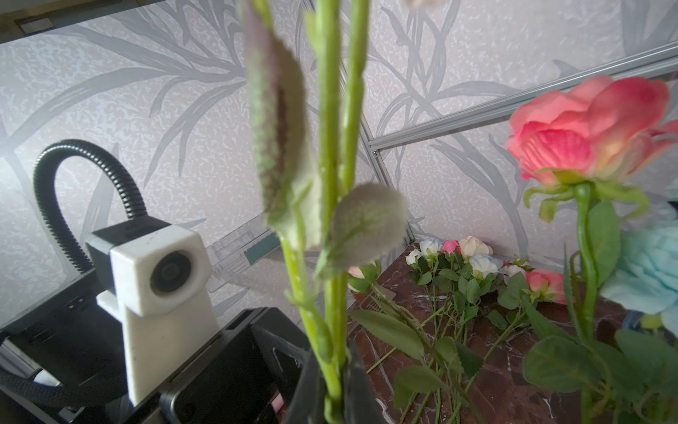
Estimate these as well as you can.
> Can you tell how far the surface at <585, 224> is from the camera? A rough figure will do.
15 cm
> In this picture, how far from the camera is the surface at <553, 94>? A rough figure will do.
14 cm
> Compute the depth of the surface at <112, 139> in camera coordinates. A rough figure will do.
55 cm
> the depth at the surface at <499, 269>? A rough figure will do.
56 cm
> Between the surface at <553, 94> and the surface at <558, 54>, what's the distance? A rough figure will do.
40 cm
